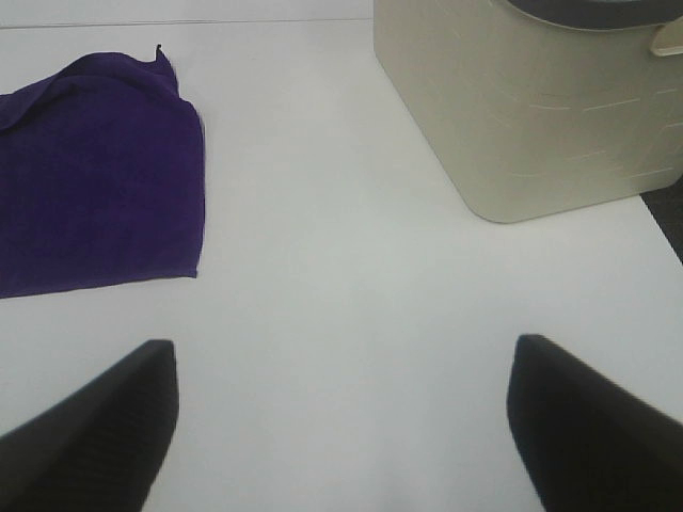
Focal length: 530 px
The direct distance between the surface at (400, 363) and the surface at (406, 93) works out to 30.3 cm.
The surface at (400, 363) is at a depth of 37.7 cm.
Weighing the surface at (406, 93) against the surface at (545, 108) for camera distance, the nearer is the surface at (545, 108).
